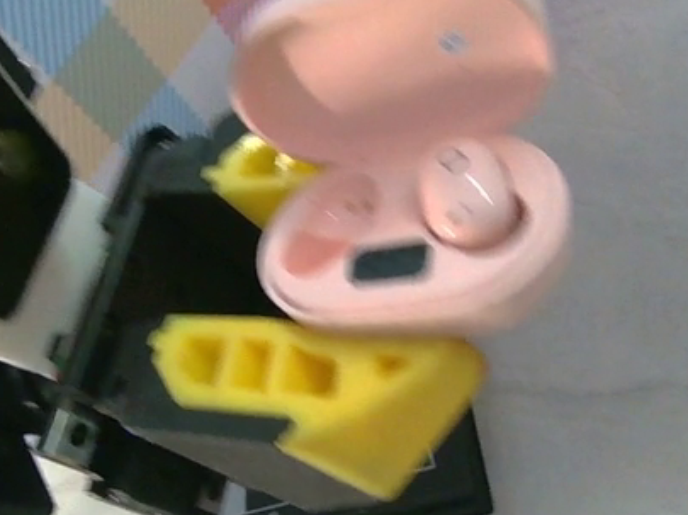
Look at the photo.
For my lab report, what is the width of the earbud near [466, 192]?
1.5cm
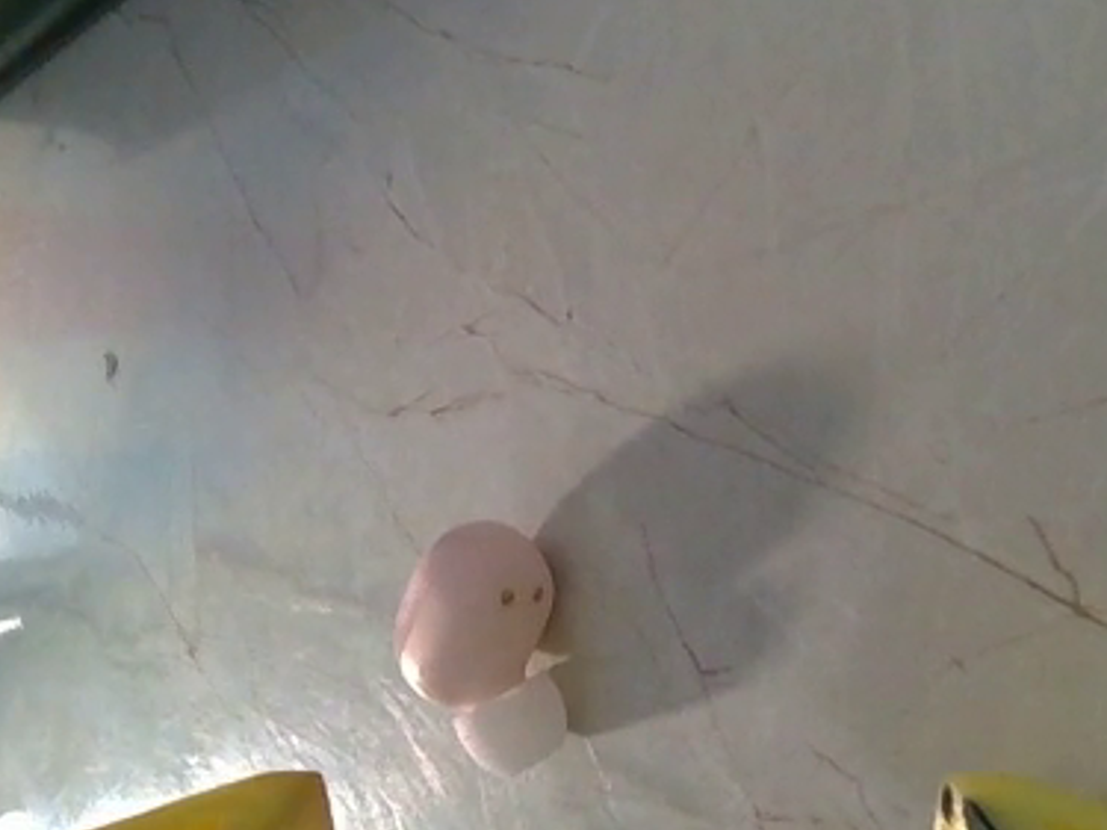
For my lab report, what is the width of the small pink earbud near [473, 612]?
1.5cm
